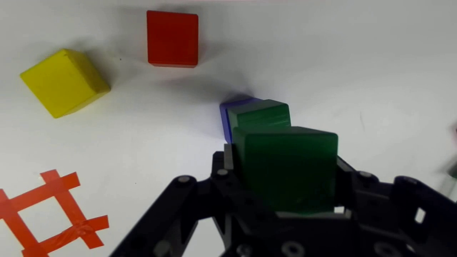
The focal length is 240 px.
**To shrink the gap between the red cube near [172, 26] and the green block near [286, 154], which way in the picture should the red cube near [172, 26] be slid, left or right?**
Right

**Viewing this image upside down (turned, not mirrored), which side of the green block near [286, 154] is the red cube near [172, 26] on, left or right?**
Right

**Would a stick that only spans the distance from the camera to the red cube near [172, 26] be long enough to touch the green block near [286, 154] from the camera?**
Yes

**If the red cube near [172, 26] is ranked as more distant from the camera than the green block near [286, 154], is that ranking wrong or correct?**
Correct

